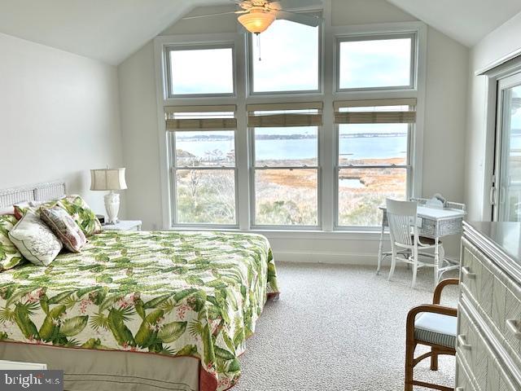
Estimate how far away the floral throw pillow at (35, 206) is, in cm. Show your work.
Edges: (14, 216), (56, 199)
Physical size ~ 35.1 cm
Apparent size = sqrt((56 - 14)**2 + (216 - 199)**2) = 45 px
Focal length ~ 450 px
Distance from the camera = focal length * physical size / apparent size = 450 * 35.1 / 45 = 351.0 cm
